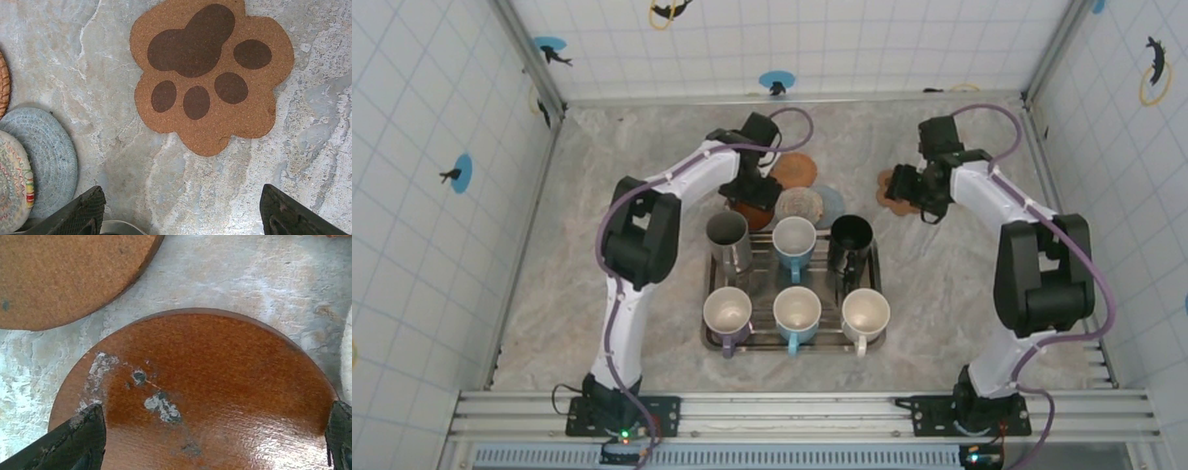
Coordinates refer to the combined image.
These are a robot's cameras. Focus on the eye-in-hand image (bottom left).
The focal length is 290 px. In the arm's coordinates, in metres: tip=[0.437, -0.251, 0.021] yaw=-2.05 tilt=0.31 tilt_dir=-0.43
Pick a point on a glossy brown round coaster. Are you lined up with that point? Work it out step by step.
Glossy brown round coaster: at (205, 384)
Going straight down, the gripper lands at: (215, 415)
Offset right in the picture ≈ -0.004 m
Offset up in the picture ≈ 0.012 m
Picture right, in the arm's axes = (cos(yaw), sin(yaw)) = (cos(-2.05), sin(-2.05)) = (-0.461, -0.887)
Picture up, in the arm's axes = (-sin(yaw), cos(yaw)) = (0.887, -0.461)
Move = offset right · picture right + offset up · picture up = -0.004 · (-0.461, -0.887) + 0.012 · (0.887, -0.461) = (0.012, -0.002) m
Target = tip + move = (0.437, -0.251) + (0.012, -0.002) = (0.449, -0.253) m
Length of the move = √(0.012² + (-0.002)²) = 0.012 m
Lined up (within 0.02 m)? 0.012 < 0.02, so yes
